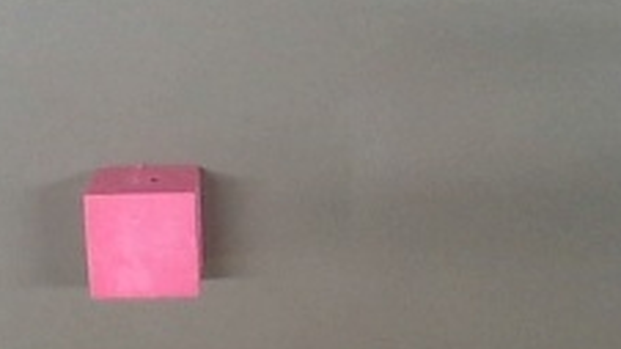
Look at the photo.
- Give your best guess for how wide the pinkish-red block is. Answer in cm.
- My estimate is 6.1 cm.
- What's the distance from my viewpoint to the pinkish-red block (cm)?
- The camera is 57.2 cm from the pinkish-red block.
